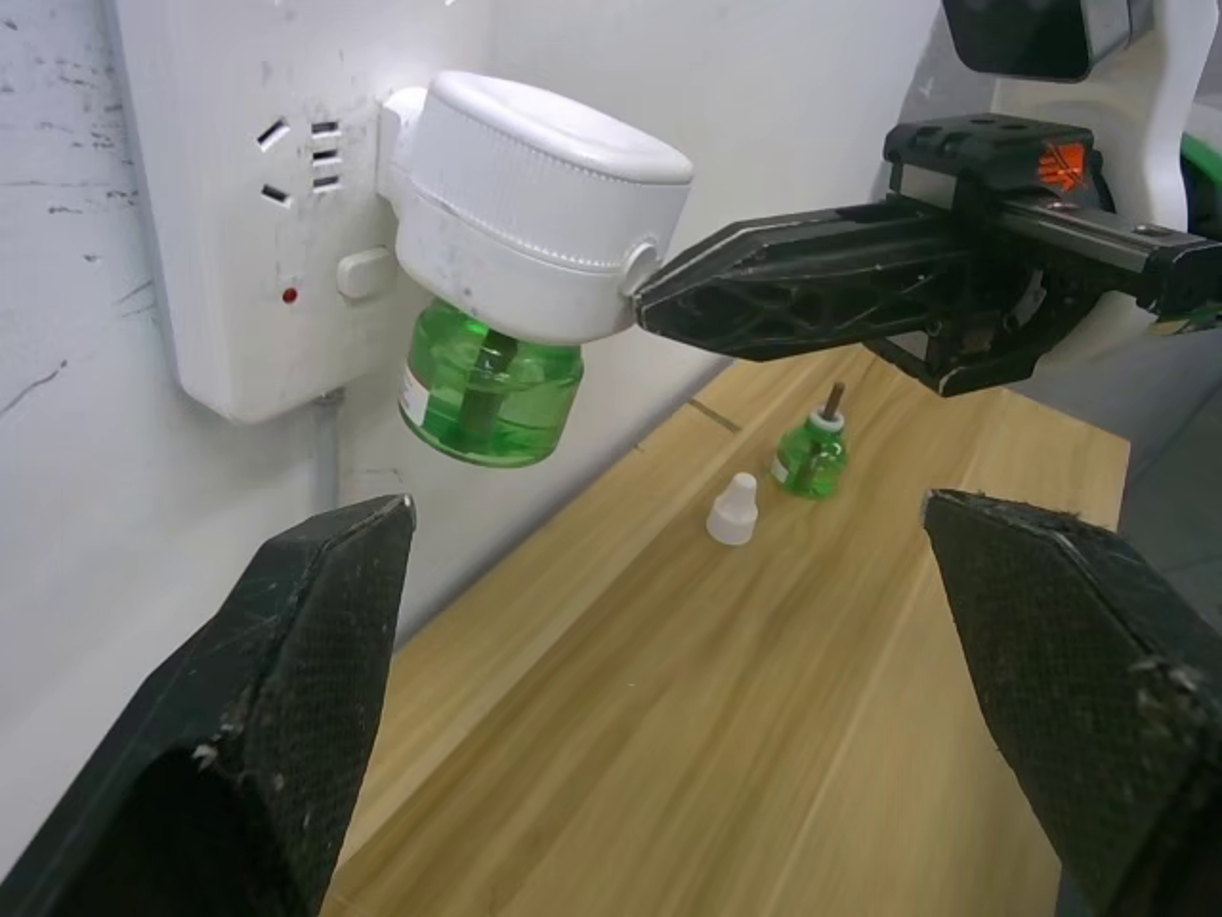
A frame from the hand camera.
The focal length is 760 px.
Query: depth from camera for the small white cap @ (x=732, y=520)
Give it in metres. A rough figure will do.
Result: Estimated at 0.43 meters.
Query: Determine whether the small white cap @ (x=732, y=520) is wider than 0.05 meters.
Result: no
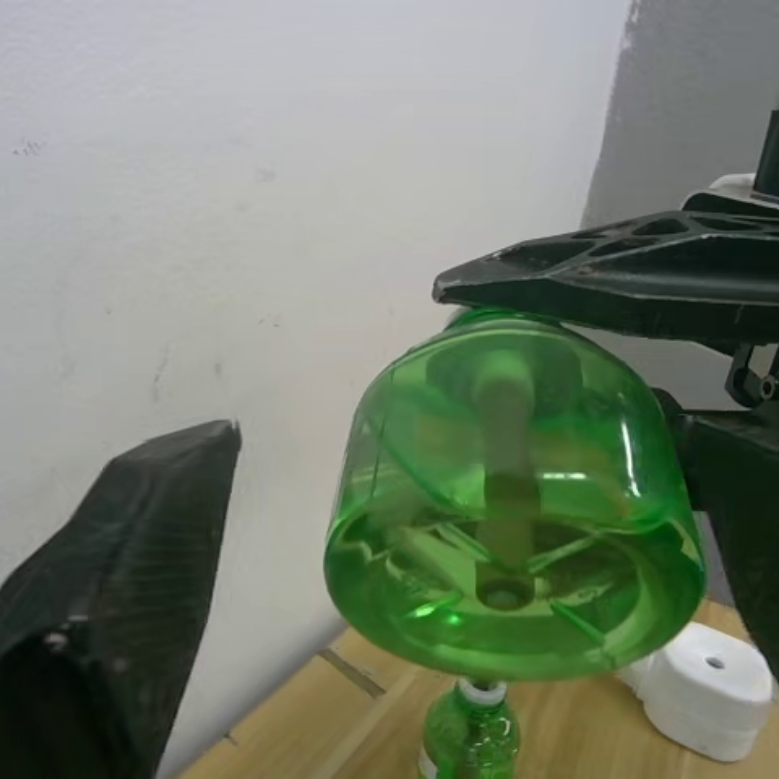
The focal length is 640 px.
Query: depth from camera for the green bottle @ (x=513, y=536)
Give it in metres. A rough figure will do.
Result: Estimated at 0.08 meters.
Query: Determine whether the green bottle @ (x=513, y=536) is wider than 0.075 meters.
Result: no
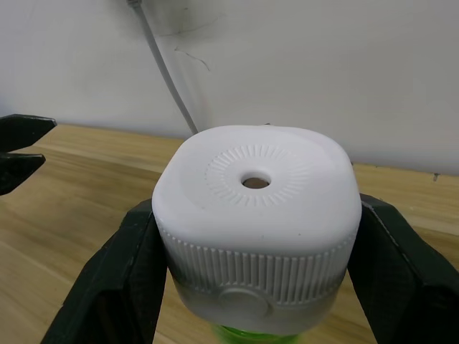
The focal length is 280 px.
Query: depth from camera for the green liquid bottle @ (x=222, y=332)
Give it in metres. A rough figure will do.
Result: Estimated at 0.09 meters.
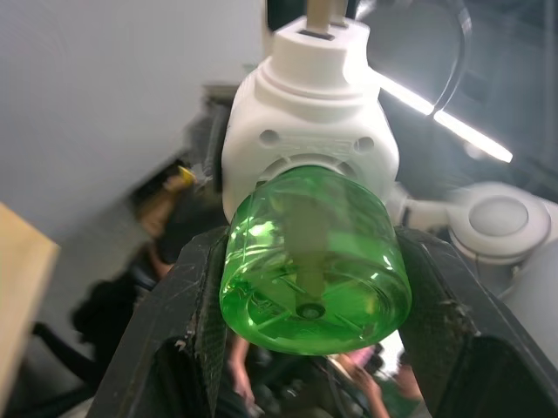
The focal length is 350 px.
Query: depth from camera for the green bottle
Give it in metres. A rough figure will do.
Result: Estimated at 0.07 meters.
